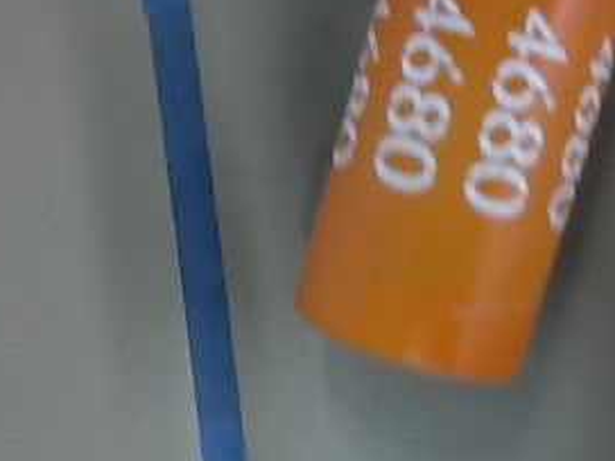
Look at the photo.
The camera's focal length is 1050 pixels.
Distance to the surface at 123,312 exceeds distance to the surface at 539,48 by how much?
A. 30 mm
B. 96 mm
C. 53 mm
C.
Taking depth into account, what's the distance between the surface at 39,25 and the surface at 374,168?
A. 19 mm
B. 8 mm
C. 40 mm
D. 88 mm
D.
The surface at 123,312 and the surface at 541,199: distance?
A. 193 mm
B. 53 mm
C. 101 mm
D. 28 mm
C.
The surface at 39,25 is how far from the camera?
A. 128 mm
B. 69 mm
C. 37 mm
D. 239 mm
D.
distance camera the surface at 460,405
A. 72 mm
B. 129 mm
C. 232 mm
C.
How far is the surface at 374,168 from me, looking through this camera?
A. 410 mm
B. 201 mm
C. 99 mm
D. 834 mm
B.
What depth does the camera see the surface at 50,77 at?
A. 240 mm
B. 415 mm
A.
